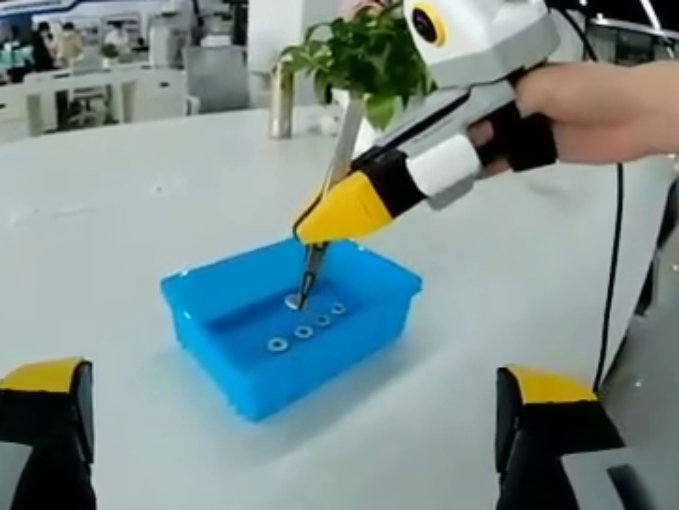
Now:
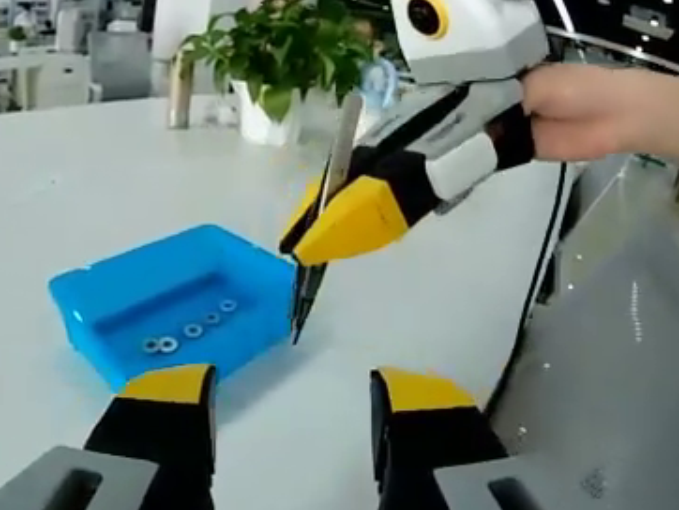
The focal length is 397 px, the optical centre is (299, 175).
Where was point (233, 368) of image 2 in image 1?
[344, 366]
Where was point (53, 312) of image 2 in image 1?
[163, 312]
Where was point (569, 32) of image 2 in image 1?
[656, 29]
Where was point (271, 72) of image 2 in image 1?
[372, 80]
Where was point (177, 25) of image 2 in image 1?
[270, 37]
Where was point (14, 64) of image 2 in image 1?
[108, 80]
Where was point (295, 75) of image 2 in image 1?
[396, 84]
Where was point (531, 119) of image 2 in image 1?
moved
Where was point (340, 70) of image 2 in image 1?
hidden
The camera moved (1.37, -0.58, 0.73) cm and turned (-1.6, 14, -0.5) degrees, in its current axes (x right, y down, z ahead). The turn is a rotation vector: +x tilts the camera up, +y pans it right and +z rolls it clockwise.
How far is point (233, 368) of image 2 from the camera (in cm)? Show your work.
In image 1: (344, 366)
Lens distortion: too large to triangulate
Depth ~ 25.9 cm
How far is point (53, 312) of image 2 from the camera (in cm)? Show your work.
In image 1: (163, 312)
Lens distortion: too large to triangulate
Depth ~ 28.2 cm
